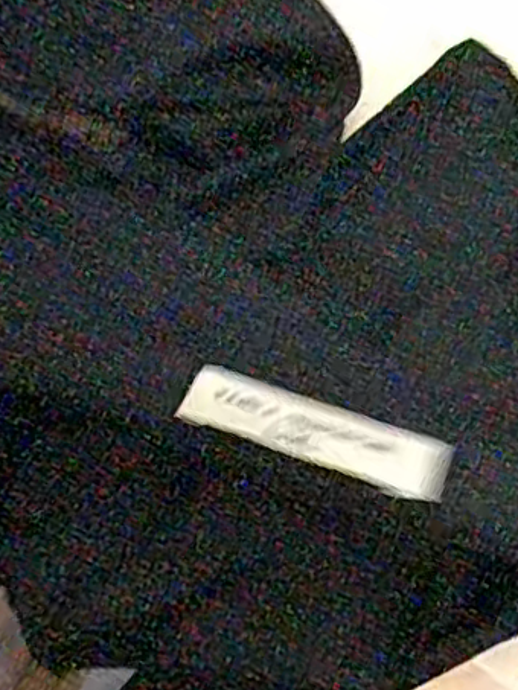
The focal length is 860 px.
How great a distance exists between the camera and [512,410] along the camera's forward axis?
0.413 m

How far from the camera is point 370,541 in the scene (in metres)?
0.431

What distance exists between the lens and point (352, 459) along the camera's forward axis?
0.735ft

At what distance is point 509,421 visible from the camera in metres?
0.414

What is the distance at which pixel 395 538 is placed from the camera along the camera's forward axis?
0.430m

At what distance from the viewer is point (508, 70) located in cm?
39.2

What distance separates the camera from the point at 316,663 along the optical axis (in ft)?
1.396
